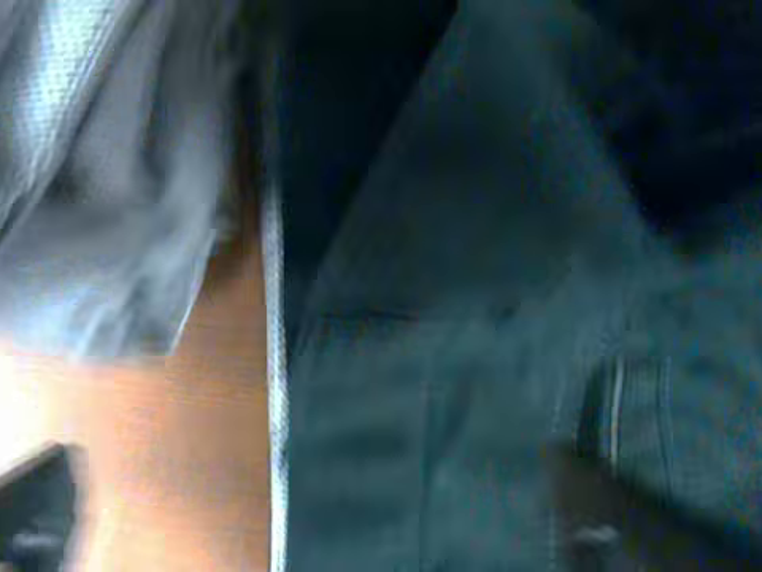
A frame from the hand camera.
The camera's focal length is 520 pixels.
The lateral shift required before the jaws line up with the shorts at (492, 320) is 60 millimetres to the right.
Moving straight along its axis, the tool tip reaches the level of the shorts at (492, 320) after 83 millimetres.
